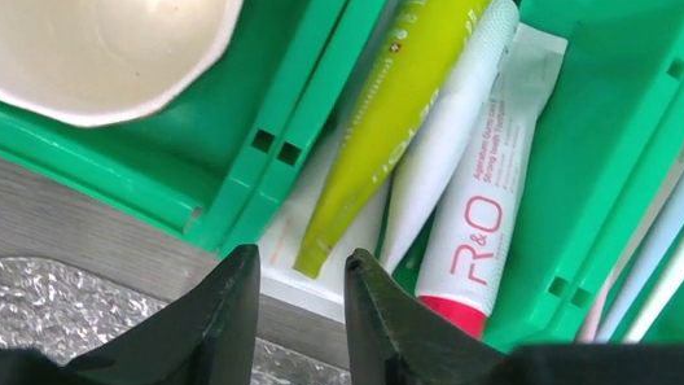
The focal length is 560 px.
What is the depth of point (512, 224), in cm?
22.9
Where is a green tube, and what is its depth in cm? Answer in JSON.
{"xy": [443, 4], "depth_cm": 19.4}
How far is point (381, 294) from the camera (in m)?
0.107
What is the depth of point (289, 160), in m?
0.192
